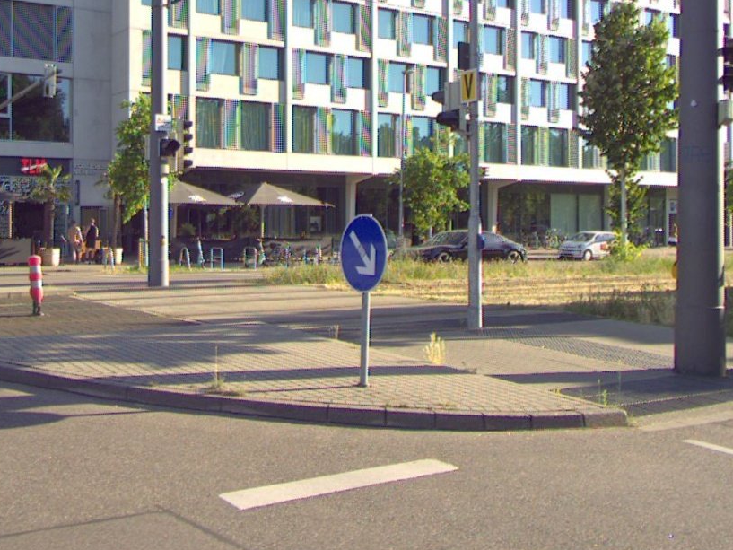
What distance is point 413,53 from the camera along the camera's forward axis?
51019 millimetres

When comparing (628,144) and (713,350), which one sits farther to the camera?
(628,144)

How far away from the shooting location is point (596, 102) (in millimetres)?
27531

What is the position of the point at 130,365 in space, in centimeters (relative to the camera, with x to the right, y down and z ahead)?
(-197, 74, 722)

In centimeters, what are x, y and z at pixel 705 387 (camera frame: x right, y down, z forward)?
(285, 91, 842)

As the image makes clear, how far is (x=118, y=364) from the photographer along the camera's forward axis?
7.18 m

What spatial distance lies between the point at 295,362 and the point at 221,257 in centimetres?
3079

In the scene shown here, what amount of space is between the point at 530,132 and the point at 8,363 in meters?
53.6

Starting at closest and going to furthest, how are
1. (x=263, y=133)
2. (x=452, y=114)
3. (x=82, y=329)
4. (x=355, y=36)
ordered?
(x=82, y=329) < (x=452, y=114) < (x=263, y=133) < (x=355, y=36)

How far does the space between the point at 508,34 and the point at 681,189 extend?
4926 centimetres

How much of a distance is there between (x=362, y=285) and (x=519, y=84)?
5226 centimetres

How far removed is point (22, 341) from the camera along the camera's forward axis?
805cm

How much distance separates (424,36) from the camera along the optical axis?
171 ft

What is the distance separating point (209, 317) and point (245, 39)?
34.4 metres

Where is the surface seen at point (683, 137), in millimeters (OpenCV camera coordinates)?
(2954, -1281, 9116)

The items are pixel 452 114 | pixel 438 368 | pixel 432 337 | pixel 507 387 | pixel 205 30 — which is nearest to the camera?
pixel 507 387

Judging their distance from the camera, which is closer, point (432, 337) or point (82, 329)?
point (82, 329)

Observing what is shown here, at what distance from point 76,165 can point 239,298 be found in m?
28.6

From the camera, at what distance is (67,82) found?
130 ft

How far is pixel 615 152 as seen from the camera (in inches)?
1108

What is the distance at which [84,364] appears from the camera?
23.6 ft

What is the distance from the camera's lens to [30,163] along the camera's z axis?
127 feet
